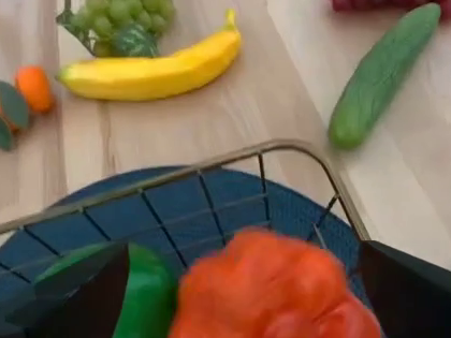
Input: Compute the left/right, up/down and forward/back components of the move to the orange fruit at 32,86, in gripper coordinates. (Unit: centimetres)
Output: 17.9 cm left, 3.7 cm up, 24.5 cm forward
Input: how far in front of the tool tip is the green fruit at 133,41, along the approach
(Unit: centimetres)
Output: approximately 26.4 cm
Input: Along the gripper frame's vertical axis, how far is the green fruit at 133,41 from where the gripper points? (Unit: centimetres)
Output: 7.7 cm up
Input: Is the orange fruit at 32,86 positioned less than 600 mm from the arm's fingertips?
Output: yes
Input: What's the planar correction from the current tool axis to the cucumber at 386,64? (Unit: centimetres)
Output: 12.9 cm right, 5.6 cm up
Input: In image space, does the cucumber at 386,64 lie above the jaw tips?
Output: yes
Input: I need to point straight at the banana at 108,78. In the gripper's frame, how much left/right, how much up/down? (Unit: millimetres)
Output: 105 mm left, 44 mm up
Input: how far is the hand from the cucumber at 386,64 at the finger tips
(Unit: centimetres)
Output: approximately 24.2 cm
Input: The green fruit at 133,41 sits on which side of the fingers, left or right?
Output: left
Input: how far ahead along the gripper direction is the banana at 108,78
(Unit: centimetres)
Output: approximately 24.4 cm
